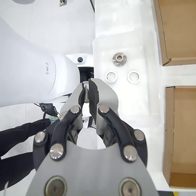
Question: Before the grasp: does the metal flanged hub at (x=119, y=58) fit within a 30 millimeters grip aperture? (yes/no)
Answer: no

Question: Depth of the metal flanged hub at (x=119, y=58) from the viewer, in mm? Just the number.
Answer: 393

